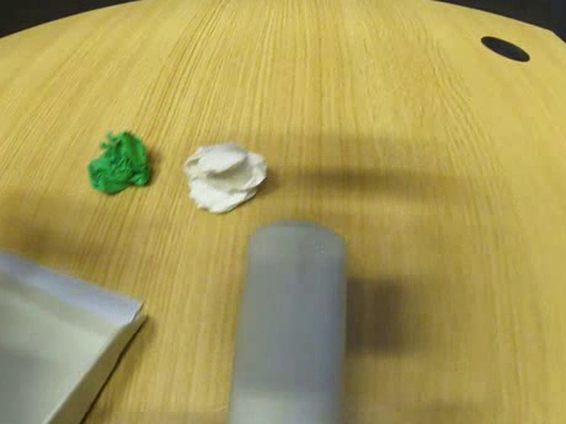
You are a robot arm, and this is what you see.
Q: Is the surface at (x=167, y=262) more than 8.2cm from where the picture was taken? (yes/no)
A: yes
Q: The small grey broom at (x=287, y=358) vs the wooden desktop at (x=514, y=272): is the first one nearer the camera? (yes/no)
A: yes
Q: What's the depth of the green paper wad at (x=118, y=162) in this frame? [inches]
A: 8.9in
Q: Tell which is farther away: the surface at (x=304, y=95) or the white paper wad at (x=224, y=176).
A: the surface at (x=304, y=95)
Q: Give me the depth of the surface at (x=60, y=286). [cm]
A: 18.5cm
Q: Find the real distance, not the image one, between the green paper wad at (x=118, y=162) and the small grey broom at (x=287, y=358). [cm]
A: 17.4cm
